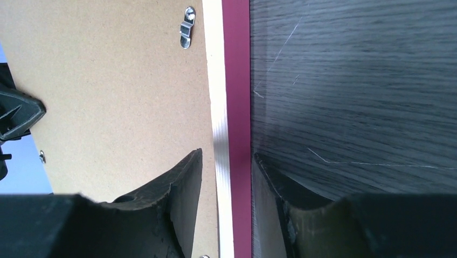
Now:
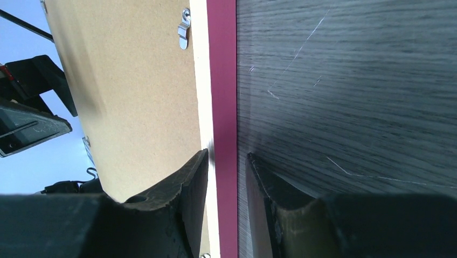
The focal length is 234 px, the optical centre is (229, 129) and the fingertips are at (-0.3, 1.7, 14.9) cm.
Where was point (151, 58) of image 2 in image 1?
[143, 58]
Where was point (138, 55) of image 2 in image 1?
[126, 55]
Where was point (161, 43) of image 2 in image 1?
[157, 42]
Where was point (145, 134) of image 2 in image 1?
[131, 139]
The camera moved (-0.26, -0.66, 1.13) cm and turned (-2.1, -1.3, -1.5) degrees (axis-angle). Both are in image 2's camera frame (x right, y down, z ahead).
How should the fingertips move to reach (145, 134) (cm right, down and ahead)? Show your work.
In image 1: (131, 139)
Lens distortion: small
Corrected for the turn = (131, 139) rotated by (2.1, 1.3, 1.5) degrees = (137, 128)
Parallax in x = 137 − 145 = -8 px, too small to triangulate
Depth by eye ≈ 24.4 cm
Right of the camera = (x − centre x) × depth / focal length = (145 − 229) × 24.4 / 234 = -8.8 cm
Down from the camera = (y − centre y) × depth / focal length = (134 − 129) × 24.4 / 234 = 0.5 cm
Offset = (right, down, depth) − fingertips = (-8.8, 0.5, 24.4) − (-0.3, 1.7, 14.9) = (-8.5, -1.2, 9.5) cm
If I closed now, would that point be between the fingertips? no
